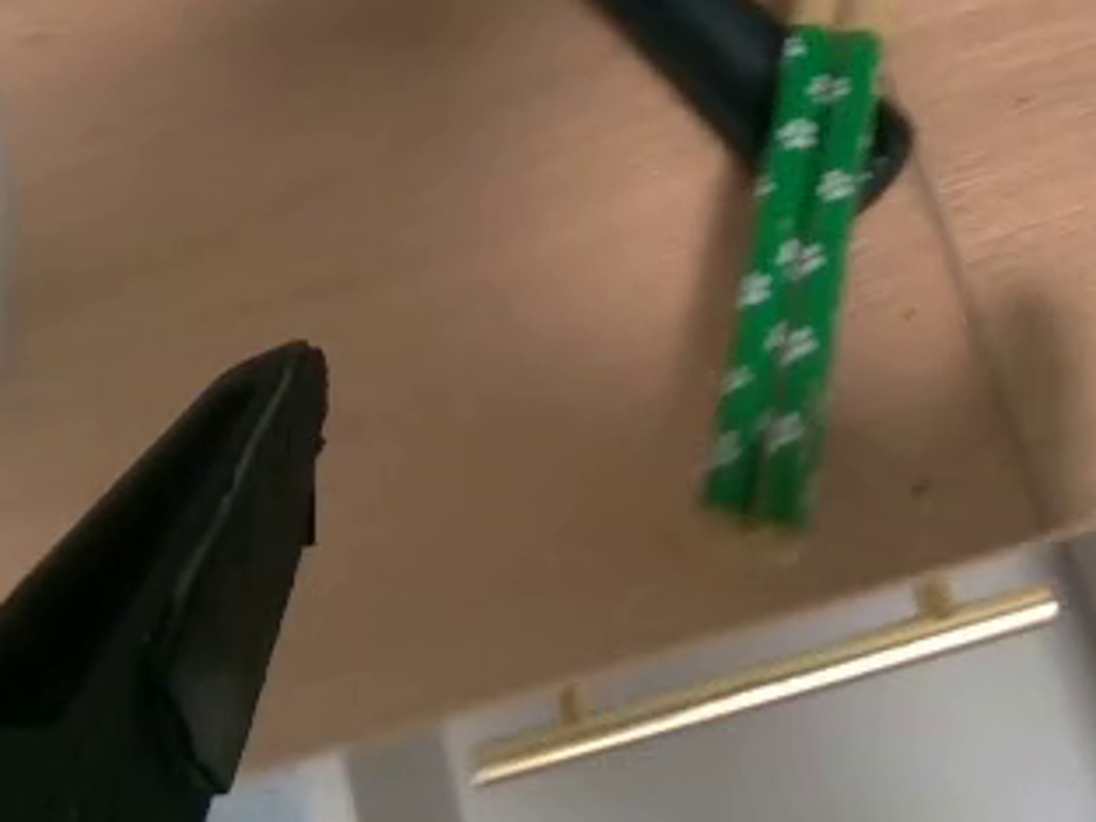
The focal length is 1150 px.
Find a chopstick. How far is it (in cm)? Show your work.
Position in the image: (761, 484)
Endpoints: (768, 142), (864, 159)
Size in pixels = sqrt((864 - 768)^2 + (159 - 142)^2) = 97 px
Actual size ≈ 1.5 cm
Distance from the camera = focal length * actual size / size in pixels = 1150 * 1.5 / 97 = 17.8 cm
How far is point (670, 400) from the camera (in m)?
0.19
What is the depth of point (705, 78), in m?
0.19
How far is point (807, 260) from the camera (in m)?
0.18
